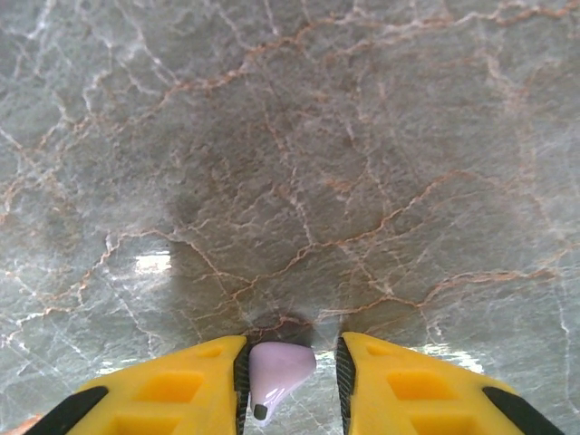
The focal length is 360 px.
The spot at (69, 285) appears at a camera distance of 8 centimeters.
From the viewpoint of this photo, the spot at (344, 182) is 7 centimeters away.
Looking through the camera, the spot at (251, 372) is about 9 centimeters away.
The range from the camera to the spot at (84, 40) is 6 centimeters.
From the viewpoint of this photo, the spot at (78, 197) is 7 centimeters away.
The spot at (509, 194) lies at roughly 7 centimeters from the camera.
